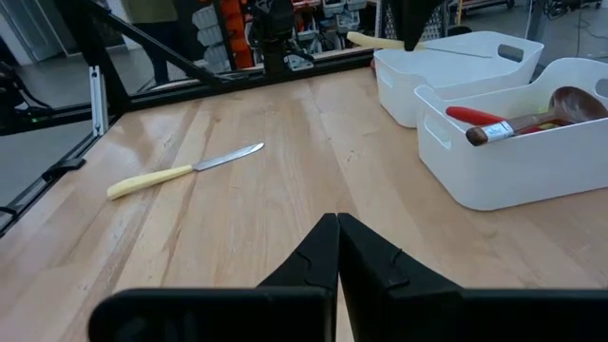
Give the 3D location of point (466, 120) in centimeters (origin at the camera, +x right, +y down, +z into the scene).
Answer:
(14.6, -4.8, 27.5)

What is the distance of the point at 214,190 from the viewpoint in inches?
15.05

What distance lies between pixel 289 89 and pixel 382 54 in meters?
0.23

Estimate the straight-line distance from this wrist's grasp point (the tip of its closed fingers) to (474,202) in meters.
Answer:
0.22

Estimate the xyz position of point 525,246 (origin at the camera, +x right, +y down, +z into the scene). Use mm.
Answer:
(179, 59, 246)

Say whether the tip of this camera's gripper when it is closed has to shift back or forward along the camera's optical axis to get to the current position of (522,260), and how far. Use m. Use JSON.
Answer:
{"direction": "forward", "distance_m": 0.127}

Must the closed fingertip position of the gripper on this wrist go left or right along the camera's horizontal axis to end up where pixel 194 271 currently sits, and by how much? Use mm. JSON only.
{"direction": "left", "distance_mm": 112}

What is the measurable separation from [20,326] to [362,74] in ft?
2.12

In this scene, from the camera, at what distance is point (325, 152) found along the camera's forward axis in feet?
1.37

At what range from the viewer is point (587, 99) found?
309 millimetres

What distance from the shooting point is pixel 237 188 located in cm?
37.9

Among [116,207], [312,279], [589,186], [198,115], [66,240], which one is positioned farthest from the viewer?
[198,115]

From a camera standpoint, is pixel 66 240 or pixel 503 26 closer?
pixel 66 240

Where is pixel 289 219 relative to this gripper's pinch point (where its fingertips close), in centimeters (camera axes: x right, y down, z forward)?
(-2.7, 2.9, 20.8)

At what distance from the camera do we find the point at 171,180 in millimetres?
418

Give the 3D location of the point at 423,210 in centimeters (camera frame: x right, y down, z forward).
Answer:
(11.6, 3.6, 29.9)

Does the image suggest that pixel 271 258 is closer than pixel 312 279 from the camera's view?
No

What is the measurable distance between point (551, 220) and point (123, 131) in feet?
2.21

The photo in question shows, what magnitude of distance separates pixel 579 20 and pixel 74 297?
4.42 m

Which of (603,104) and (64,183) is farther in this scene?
(64,183)

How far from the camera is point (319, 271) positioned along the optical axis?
0.06 metres

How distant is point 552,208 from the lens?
0.897 ft

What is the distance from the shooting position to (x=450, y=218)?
0.932ft

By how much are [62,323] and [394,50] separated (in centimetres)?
52.4

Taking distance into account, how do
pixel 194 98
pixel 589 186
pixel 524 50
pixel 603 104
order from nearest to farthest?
pixel 589 186 → pixel 603 104 → pixel 524 50 → pixel 194 98

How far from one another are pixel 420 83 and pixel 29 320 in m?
0.47

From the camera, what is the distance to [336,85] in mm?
631
